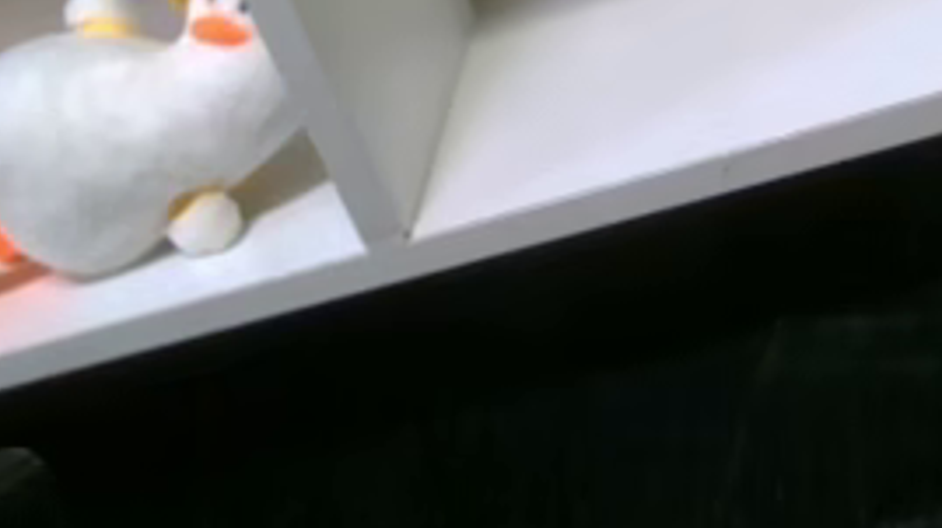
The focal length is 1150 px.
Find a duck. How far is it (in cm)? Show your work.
Location: (120, 124)
Endpoints: (29, 38), (96, 274)
Size in pixels = √((96 − 29)² + (274 − 38)²) = 245 px
True size ≈ 7.3 cm
Distance = focal length × true size / size in pixels = 1150 × 7.3 / 245 = 34.3 cm
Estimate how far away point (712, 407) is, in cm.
33.0
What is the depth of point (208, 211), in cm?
33.3
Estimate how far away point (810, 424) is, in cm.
31.1
